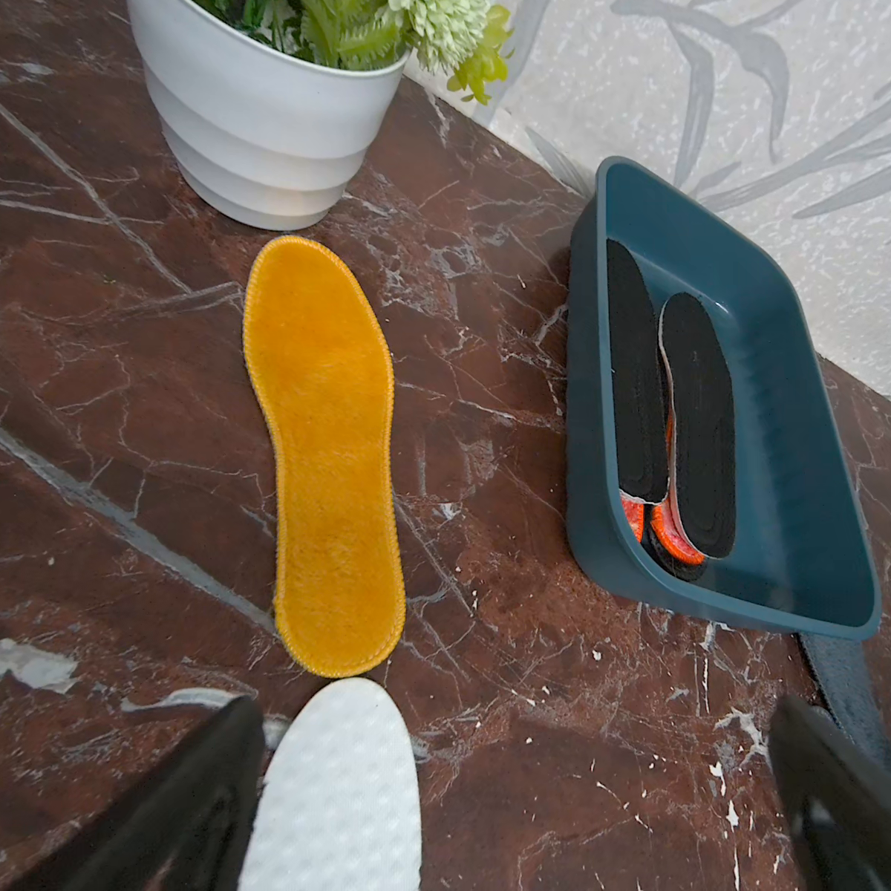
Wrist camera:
Guess how far the plant pot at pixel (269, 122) is from the lens. Use mm. A rough figure will do. Reply in plain English.
Close to 234 mm.
Guess how far the black insole at pixel (699, 382) is from the lens. Use mm. A rough figure will do. Reply in plain English.
Close to 418 mm.
quick check: the plant pot left or right of the tool tip
Reply in plain English.
Left.
